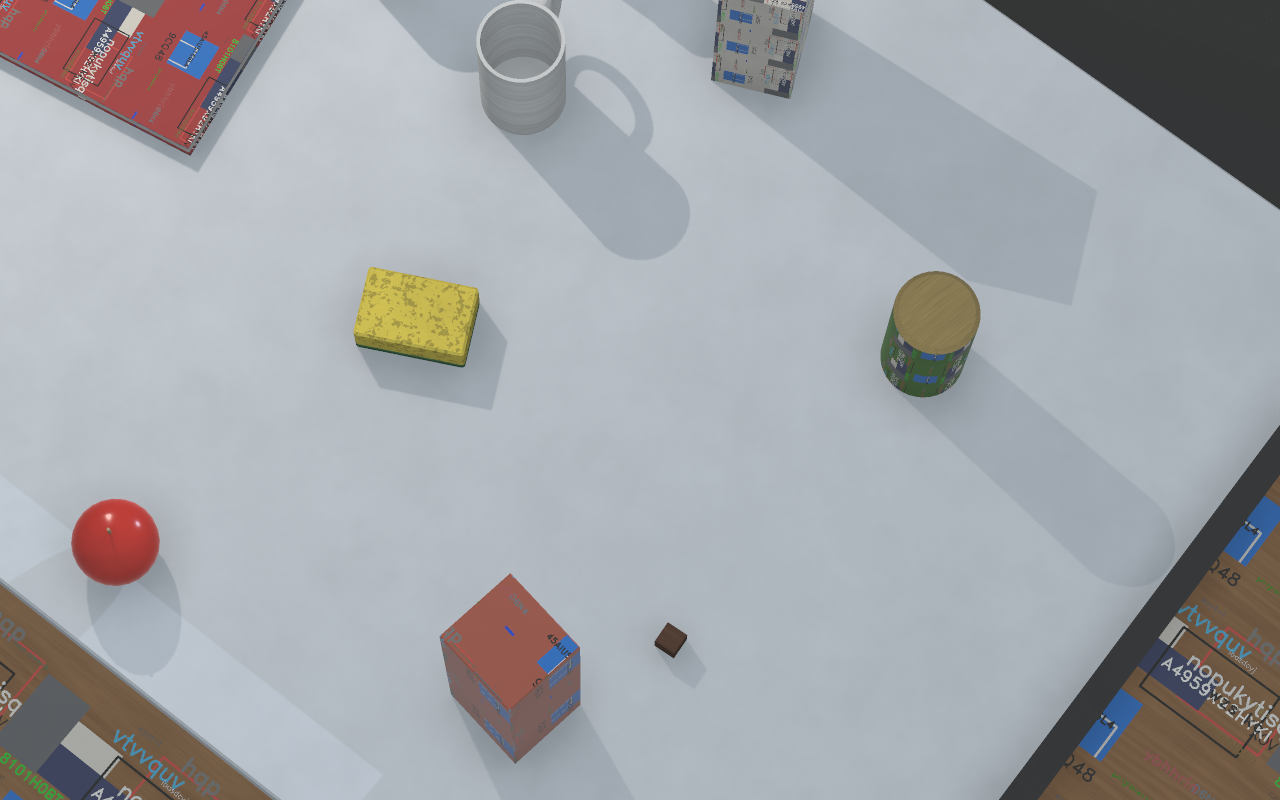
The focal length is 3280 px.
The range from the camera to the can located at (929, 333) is 2.46 m.
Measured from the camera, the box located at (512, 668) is 2.30 m away.
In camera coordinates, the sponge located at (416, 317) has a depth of 2.55 m.
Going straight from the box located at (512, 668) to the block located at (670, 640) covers 0.23 m.
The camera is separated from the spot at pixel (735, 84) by 2.64 m.
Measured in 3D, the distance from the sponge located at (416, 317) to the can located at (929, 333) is 0.40 m.
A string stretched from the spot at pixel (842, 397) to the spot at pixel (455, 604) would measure 0.34 m.
